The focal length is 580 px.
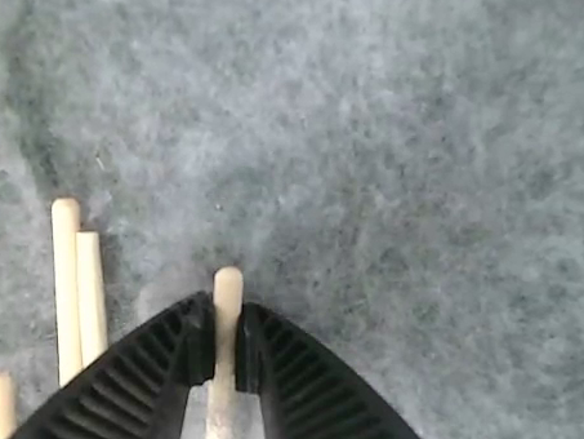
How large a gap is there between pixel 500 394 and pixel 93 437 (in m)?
0.080

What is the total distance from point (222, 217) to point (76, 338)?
0.044 meters

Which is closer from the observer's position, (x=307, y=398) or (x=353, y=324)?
(x=307, y=398)

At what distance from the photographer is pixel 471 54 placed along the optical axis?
0.115 m

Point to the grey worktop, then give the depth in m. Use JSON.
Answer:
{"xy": [423, 102], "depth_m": 0.117}

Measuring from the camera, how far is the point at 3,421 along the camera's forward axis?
0.454 feet

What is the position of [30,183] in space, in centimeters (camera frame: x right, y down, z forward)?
(-6.0, -0.8, 13.1)

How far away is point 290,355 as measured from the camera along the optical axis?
0.347ft

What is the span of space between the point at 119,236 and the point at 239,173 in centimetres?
3.1

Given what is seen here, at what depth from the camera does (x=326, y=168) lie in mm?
121

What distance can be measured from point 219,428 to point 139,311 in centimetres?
3.1

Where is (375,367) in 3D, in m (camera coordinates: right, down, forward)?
(0.018, 0.031, 0.124)

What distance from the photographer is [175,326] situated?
114 mm

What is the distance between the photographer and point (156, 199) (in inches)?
5.01

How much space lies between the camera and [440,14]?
0.376ft

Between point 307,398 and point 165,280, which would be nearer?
point 307,398

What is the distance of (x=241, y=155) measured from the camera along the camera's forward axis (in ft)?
0.405
